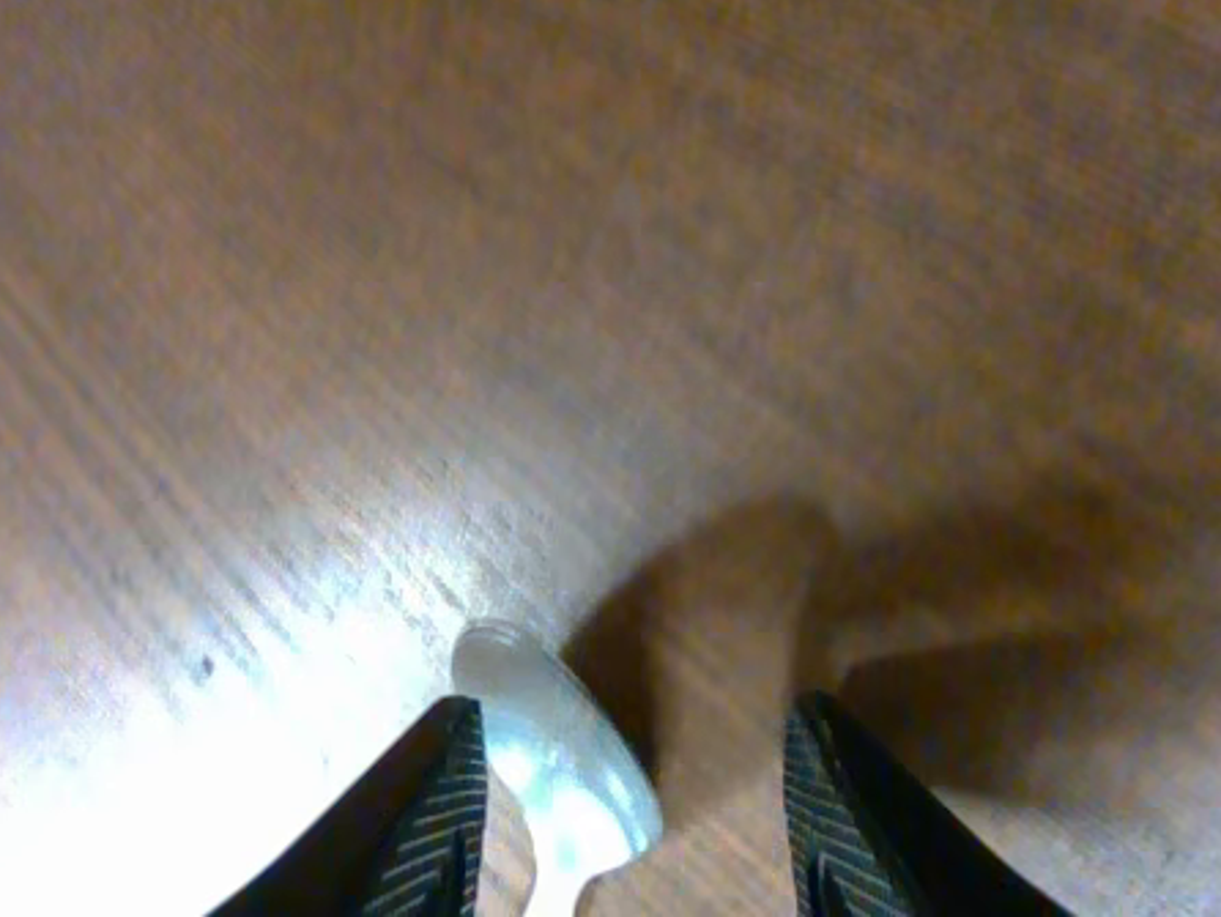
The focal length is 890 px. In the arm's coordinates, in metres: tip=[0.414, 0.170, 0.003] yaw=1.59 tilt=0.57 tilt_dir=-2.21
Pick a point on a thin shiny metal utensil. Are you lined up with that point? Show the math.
Thin shiny metal utensil: pixel (565, 765)
Going straight down, the gripper lands at: (681, 698)
Gap right in the picture ≈ -0.014 m
Gap up in the picture ≈ -0.010 m
Picture right, in the arm's axes = (cos(yaw), sin(yaw)) = (cos(1.59), sin(1.59)) = (-0.019, 1.000)
Picture up, in the arm's axes = (-sin(yaw), cos(yaw)) = (-1.000, -0.019)
Move = gap right × picture right + gap up × picture up = -0.014 × (-0.019, 1.000) + (-0.010) × (-1.000, -0.019) = (0.010, -0.014) m
Goal = tip + move = (0.414, 0.170) + (0.010, -0.014) = (0.424, 0.156) m
Distance to move = √(0.010² + (-0.014)²) = 0.017 m
Lined up (within 0.02 m)? 0.017 < 0.02, so yes
